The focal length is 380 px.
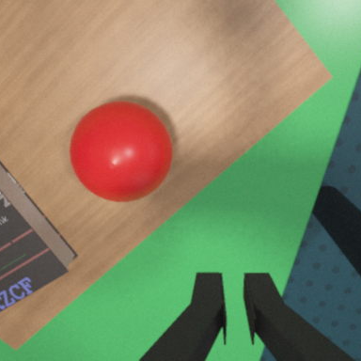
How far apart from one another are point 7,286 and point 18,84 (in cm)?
15.2

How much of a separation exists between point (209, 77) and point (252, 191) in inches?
3.69

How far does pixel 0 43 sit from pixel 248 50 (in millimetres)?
172

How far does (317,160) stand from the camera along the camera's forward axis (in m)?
0.285

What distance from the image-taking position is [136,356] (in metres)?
0.349

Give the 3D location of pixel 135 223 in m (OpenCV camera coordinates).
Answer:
(-0.036, 0.035, 0.306)

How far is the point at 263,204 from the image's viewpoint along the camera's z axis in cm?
29.8

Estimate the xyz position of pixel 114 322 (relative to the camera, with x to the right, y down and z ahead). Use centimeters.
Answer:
(-5.8, 12.6, 33.8)

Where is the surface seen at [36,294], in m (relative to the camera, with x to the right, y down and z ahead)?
(-0.123, 0.098, 0.330)

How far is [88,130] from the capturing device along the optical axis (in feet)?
0.740

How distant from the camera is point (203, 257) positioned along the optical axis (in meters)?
0.314

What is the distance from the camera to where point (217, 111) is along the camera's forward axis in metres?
0.276

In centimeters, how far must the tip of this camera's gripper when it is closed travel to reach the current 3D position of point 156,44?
17.9

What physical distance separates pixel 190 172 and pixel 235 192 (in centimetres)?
3.9

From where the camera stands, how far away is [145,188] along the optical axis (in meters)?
0.237

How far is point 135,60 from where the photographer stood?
267mm

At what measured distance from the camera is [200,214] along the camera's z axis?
0.302 metres

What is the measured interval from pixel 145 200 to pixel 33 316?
0.149 metres

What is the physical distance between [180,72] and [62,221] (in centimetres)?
15.0
